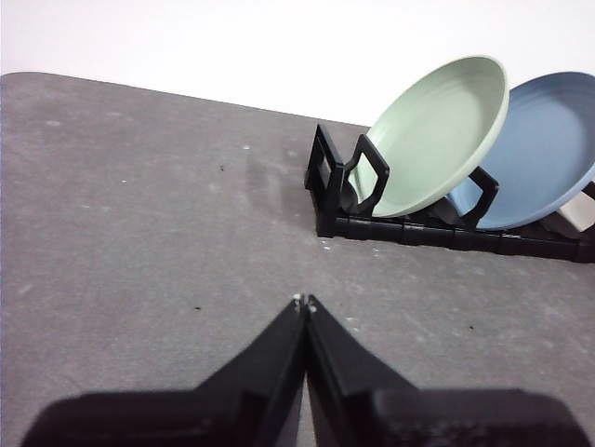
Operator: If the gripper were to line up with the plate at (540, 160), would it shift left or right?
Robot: Right
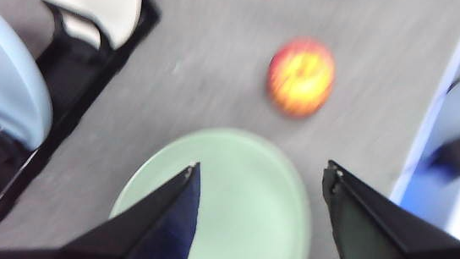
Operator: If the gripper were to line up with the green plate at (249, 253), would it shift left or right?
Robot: Left
